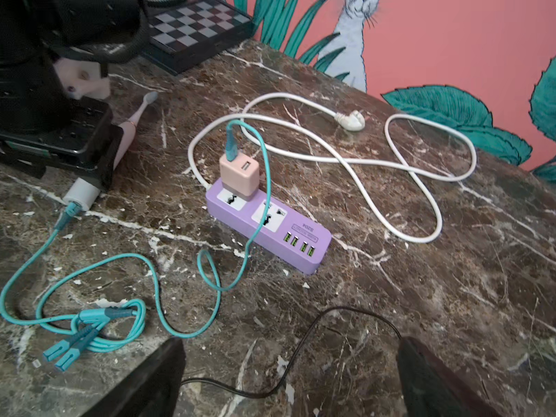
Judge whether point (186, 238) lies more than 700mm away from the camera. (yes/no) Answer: No
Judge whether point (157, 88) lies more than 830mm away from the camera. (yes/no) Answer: No
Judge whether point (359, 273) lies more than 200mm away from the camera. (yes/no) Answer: Yes
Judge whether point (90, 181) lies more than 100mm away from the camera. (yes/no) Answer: Yes
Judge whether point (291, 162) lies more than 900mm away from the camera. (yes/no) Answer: No
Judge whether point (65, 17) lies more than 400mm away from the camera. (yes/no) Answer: No
